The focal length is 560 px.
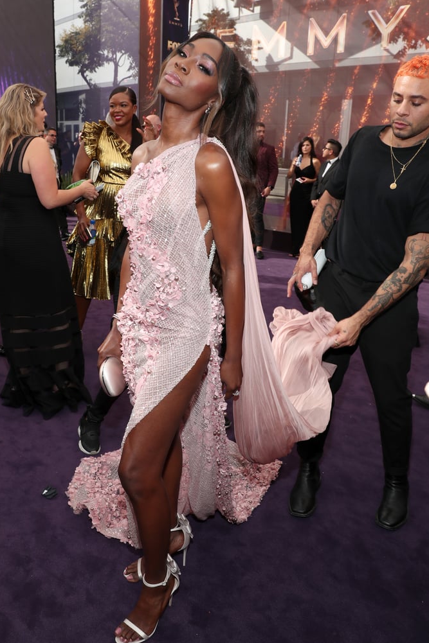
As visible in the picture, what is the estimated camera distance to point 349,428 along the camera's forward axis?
3421mm

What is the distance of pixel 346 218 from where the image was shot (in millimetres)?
2361

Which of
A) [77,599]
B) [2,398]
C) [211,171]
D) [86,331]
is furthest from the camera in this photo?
[86,331]

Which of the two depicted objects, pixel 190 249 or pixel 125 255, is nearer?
pixel 190 249

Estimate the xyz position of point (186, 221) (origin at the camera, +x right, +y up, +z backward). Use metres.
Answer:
(-0.08, 0.31, -1.70)

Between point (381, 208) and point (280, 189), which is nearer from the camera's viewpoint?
point (381, 208)

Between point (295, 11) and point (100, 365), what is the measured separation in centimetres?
979

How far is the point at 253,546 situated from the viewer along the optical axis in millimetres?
2337

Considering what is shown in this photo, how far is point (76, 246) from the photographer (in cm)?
370

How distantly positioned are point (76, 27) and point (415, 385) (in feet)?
37.8

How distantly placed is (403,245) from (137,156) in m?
1.09

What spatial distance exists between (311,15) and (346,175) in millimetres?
8652

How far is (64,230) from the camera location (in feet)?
23.5

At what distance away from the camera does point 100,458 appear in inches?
102

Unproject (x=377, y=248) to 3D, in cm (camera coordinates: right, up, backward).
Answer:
(66, 30, -226)

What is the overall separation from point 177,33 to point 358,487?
9.50 m

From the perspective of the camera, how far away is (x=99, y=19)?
1220 centimetres

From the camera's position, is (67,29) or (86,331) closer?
(86,331)

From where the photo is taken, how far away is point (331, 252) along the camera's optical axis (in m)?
2.48

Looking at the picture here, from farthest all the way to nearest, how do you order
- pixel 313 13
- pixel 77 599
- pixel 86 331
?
pixel 313 13 → pixel 86 331 → pixel 77 599

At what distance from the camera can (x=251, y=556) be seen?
7.46ft

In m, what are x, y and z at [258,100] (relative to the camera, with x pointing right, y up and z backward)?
(0.15, 0.73, -1.85)

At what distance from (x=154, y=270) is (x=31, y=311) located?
1812mm
